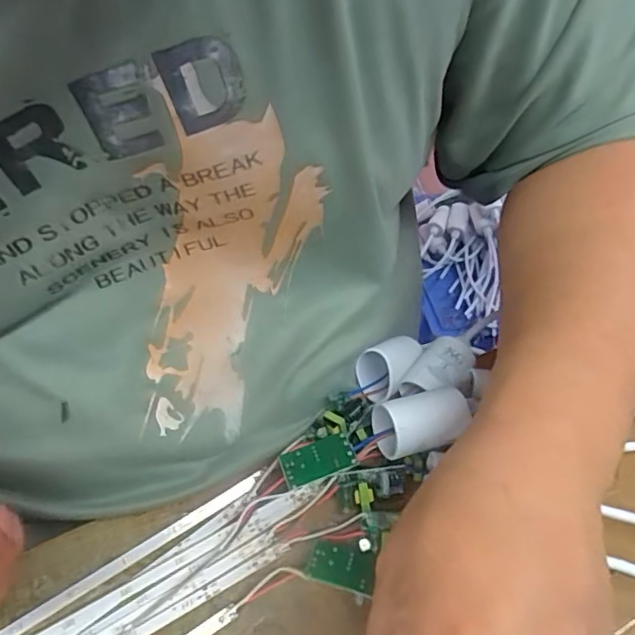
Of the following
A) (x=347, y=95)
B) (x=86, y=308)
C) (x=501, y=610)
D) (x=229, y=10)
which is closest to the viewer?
(x=501, y=610)

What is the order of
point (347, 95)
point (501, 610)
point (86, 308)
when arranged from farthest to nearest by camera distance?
point (86, 308)
point (347, 95)
point (501, 610)

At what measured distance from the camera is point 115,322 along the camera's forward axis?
0.260 meters

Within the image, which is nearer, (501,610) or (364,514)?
(501,610)

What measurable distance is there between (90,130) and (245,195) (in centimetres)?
6.4

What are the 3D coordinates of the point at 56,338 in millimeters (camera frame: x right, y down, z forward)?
(-121, 10, 257)

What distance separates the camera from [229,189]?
232 mm

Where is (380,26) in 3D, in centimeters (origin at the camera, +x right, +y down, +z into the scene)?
(2.4, -11.2, 21.2)

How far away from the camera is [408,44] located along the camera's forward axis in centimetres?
22.3

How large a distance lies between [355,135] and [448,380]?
14.8cm

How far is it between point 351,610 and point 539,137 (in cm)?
25.1

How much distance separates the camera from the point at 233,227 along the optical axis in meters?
0.250

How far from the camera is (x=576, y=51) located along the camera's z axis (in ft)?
0.851

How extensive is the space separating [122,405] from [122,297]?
5.2 cm

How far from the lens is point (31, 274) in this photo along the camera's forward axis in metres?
0.232

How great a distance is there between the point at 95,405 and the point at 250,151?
140mm

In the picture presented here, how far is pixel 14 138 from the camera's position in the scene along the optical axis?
200mm

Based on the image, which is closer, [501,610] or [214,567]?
[501,610]

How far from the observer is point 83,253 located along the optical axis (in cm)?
23.7

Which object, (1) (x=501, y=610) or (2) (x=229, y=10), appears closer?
(1) (x=501, y=610)

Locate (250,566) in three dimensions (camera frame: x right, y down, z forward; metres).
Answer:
(-0.032, 0.117, 0.261)

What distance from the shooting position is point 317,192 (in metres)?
0.237
